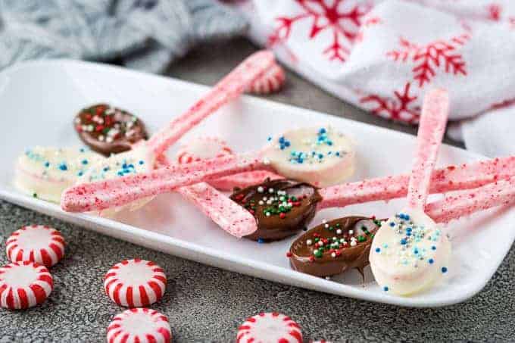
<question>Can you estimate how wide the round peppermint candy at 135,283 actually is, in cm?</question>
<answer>2.4</answer>
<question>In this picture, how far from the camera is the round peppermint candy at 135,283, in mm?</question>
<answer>484</answer>
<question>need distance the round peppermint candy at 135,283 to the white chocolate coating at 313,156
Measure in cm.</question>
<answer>10.5</answer>
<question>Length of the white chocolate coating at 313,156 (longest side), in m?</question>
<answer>0.039</answer>
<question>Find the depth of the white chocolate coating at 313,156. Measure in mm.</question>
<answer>541</answer>
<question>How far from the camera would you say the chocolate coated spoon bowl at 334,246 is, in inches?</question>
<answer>19.3</answer>
